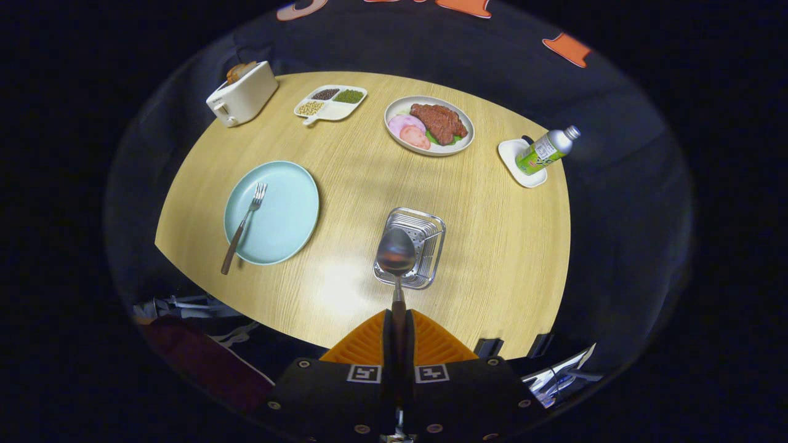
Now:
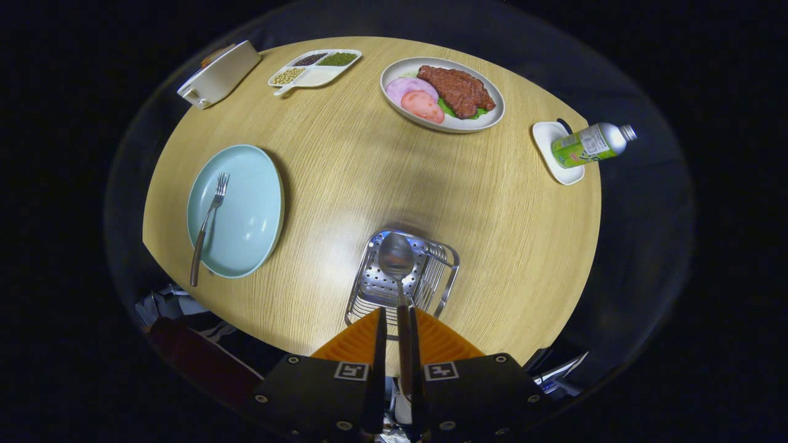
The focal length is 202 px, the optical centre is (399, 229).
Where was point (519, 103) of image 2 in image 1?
[488, 127]
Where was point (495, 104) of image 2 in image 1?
[467, 132]
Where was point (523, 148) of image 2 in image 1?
[491, 163]
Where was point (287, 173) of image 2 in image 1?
[317, 186]
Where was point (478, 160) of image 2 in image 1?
[456, 175]
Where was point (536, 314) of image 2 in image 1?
[523, 295]
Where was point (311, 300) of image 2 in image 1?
[333, 284]
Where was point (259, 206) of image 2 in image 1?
[294, 209]
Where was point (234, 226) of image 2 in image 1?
[270, 225]
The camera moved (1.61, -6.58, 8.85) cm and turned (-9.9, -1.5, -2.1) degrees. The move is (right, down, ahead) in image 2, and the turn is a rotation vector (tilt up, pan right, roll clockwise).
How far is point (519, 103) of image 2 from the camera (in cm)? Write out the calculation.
In image 1: (488, 127)
Lens distortion: too large to triangulate
Estimated depth ≈ 25.7 cm
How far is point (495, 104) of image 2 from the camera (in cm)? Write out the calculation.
In image 1: (467, 132)
Lens distortion: too large to triangulate
Estimated depth ≈ 23.3 cm
